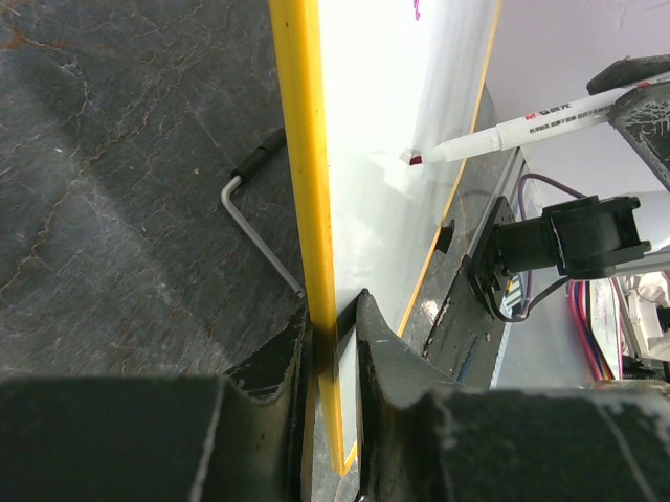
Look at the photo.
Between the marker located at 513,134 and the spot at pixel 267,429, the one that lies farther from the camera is the marker located at 513,134.
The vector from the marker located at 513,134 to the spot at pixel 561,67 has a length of 24.1 inches.
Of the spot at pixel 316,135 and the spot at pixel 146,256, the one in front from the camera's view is the spot at pixel 316,135.
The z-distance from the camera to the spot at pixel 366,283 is 5.7 inches.
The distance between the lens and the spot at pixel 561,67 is 25.0 inches.
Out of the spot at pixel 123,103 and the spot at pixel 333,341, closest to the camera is the spot at pixel 333,341.
